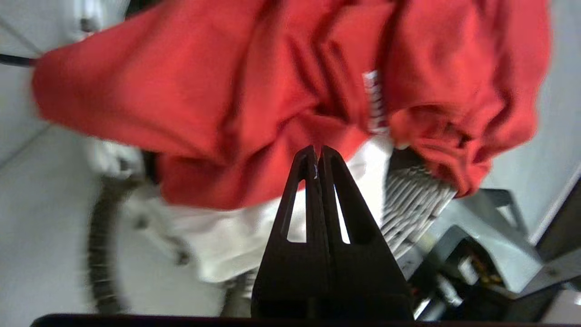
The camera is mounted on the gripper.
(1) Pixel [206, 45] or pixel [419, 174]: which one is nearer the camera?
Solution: Pixel [206, 45]
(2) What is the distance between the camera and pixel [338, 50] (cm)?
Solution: 18.0 cm
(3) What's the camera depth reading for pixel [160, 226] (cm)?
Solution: 19.3 cm
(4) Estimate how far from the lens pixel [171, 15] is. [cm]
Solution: 16.5 cm
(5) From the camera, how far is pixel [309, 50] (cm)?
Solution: 18.1 cm
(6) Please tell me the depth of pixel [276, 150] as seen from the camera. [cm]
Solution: 18.8 cm
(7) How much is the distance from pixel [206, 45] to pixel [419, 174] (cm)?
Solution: 26.1 cm
